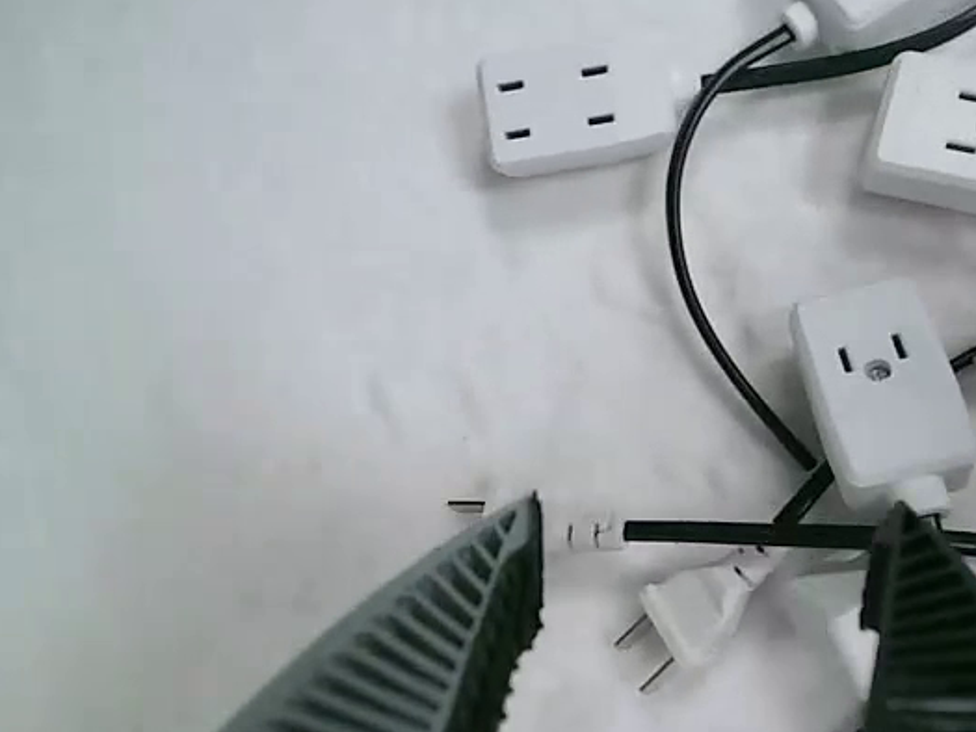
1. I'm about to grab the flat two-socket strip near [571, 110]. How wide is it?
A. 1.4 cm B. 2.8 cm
B
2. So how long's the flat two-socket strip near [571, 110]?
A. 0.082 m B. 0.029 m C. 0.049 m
C
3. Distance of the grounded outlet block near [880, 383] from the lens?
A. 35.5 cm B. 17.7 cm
B
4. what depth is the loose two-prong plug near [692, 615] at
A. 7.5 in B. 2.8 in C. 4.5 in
A
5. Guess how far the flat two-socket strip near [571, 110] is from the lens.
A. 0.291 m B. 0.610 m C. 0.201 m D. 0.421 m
C
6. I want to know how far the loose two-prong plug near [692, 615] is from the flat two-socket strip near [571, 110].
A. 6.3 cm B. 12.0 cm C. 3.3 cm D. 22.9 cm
B
